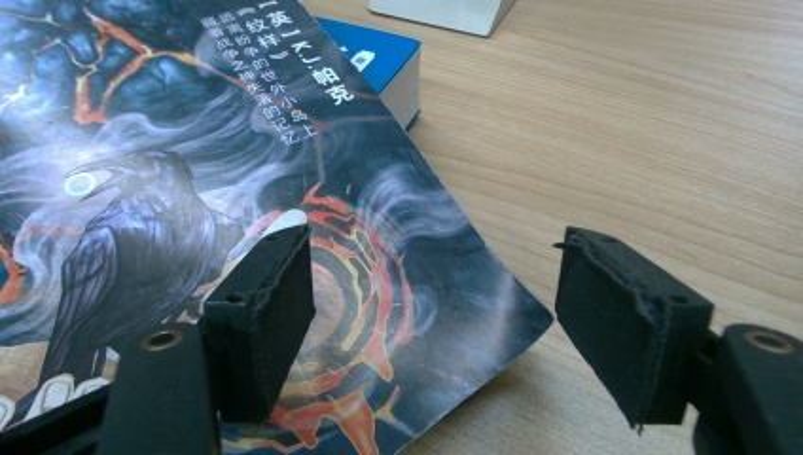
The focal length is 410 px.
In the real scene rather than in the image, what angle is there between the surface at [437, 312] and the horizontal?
21 degrees
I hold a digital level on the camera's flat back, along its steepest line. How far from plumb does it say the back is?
57 degrees
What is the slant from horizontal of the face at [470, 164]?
0 degrees
